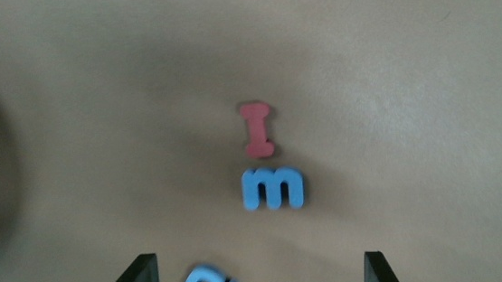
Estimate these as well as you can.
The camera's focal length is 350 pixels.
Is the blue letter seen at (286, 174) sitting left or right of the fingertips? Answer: right
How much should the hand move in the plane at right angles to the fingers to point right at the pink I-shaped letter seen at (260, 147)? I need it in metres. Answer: left: 0.004 and up: 0.044
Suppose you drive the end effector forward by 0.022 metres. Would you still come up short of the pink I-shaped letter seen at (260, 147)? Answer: yep
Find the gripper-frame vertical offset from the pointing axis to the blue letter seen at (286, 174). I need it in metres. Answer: up: 0.029
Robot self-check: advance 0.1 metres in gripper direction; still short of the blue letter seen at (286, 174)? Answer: nope
